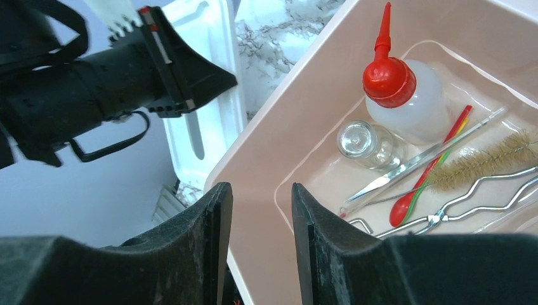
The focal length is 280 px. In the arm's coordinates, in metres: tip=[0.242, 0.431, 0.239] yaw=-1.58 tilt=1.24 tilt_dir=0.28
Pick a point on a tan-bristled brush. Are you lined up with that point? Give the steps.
Tan-bristled brush: at (512, 152)
Spot straight below the gripper: (392, 207)
Offset right in the picture: about 0.114 m
Offset up in the picture: about 0.043 m
Picture right, in the arm's axes = (cos(yaw), sin(yaw)) = (cos(-1.58), sin(-1.58)) = (-0.009, -1.000)
Picture up, in the arm's axes = (-sin(yaw), cos(yaw)) = (1.000, -0.009)
Move = offset right * picture right + offset up * picture up = 0.114 * (-0.009, -1.000) + 0.043 * (1.000, -0.009) = (0.042, -0.114) m
New position = tip + move = (0.242, 0.431) + (0.042, -0.114) = (0.284, 0.317) m
Length of the move = sqrt(0.042^2 + (-0.114)^2) = 0.121 m
Lined up (within 0.02 m)? 0.121 >= 0.02, so no
